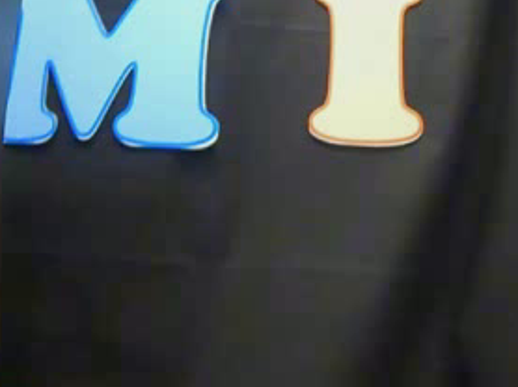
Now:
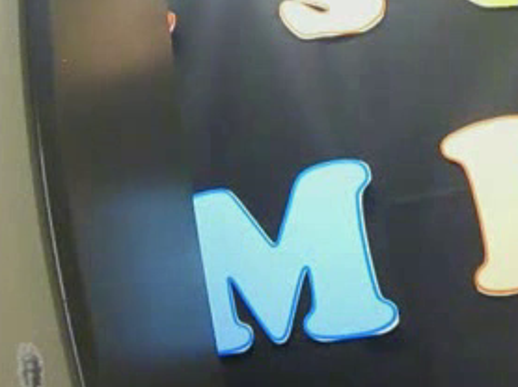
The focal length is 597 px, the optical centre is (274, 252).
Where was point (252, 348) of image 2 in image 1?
[50, 141]
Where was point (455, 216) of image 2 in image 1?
[306, 53]
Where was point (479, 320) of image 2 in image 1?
[302, 164]
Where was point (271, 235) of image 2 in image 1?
[106, 25]
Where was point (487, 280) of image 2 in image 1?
[322, 123]
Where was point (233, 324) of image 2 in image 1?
[37, 110]
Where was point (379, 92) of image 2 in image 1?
out of view
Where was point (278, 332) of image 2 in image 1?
[84, 126]
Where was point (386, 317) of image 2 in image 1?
[205, 132]
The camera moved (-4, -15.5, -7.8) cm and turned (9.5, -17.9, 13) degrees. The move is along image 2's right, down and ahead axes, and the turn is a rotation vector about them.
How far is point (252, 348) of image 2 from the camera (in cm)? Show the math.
Match in image 1: (50, 141)
Lens distortion: too large to triangulate
Depth ≈ 90.5 cm
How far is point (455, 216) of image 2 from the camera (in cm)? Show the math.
Match in image 1: (306, 53)
Lens distortion: too large to triangulate
Depth ≈ 89.3 cm
